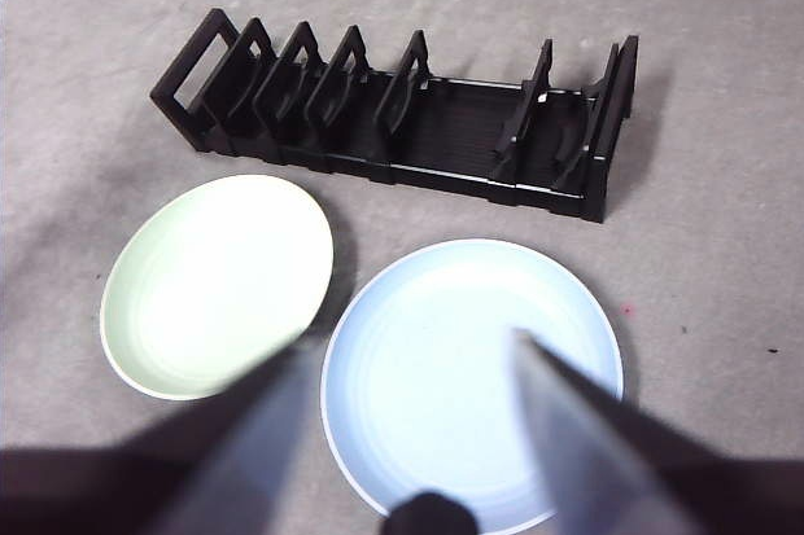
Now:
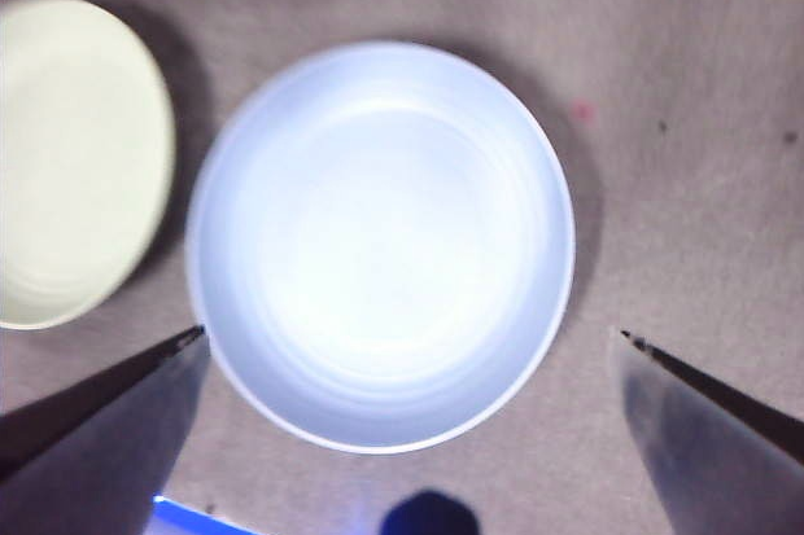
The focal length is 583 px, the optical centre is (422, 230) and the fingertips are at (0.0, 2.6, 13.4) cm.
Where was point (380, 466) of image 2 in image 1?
out of view
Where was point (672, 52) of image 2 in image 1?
[690, 283]
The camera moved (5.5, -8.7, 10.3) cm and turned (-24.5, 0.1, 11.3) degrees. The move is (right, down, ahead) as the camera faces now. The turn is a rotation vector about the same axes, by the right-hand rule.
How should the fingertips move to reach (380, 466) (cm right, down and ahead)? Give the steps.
Same point in image 1: out of view, so can't triangulate
Depth by eye ≈ 30.3 cm
Right of the camera = (x - centre x) · depth / focal length = (380 - 422) · 30.3 / 583 = -2.2 cm
Down from the camera = (y - centre y) · depth / focal length = (466 - 230) · 30.3 / 583 = 12.3 cm
Offset = (right, down, depth) - fingertips = (-2.2, 12.3, 30.3) - (0.0, 2.6, 13.4) = (-2.2, 9.7, 16.9) cm
Is that point where the fingertips would close? no
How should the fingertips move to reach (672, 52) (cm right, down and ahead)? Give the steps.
Same point in image 1: (690, 283)
Lens distortion: small
With the camera's turn undone = (690, 283) rotated by (24.5, -0.1, -11.3) degrees = (689, -32)
Disparity in y = -32 - 52 = -84 px
Pixels from centre = -32 - 230 = -262 px
Depth = (focal length · move down - pixels from centre · move ahead) / disparity = (583 · (-8.7) - (-262) · 10.3) / (-84) = (-5072.1 - (-2698.6)) / (-84) = -2373.5 / (-84) = 28.3 cm
Right of the camera = (x - centre x) · depth / focal length = (672 - 422) · 28.3 / 583 = 12.1 cm
Down from the camera = (y - centre y) · depth / focal length = (52 - 230) · 28.3 / 583 = -8.6 cm
Offset = (right, down, depth) - fingertips = (12.1, -8.6, 28.3) - (0.0, 2.6, 13.4) = (12.1, -11.2, 14.9) cm
Is that point where the fingertips would close? no
